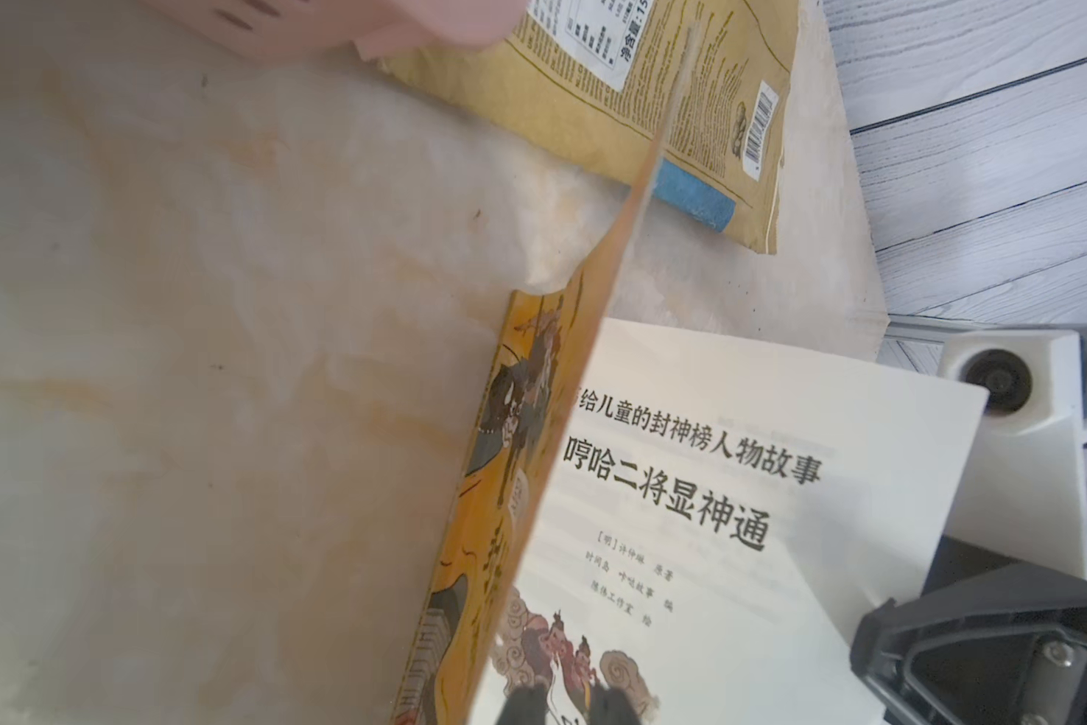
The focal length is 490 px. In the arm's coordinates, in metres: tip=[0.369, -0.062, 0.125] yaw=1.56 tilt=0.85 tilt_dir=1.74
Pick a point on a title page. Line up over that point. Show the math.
Title page: pixel (710, 563)
Going straight down, the gripper lands at: (307, 500)
Gap right in the image: about 0.077 m
Gap up in the image: about -0.014 m
Image right, in the arm's axes = (cos(yaw), sin(yaw)) = (cos(1.56), sin(1.56)) = (0.011, 1.000)
Image up, in the arm's axes = (-sin(yaw), cos(yaw)) = (-1.000, 0.011)
Move = gap right * image right + gap up * image up = 0.077 * (0.011, 1.000) + (-0.014) * (-1.000, 0.011) = (0.015, 0.077) m
New position = tip + move = (0.369, -0.062) + (0.015, 0.077) = (0.384, 0.015) m
Length of the move = sqrt(0.015^2 + 0.077^2) = 0.078 m
Lined up already (within 0.02 m)? 0.078 >= 0.02, so no
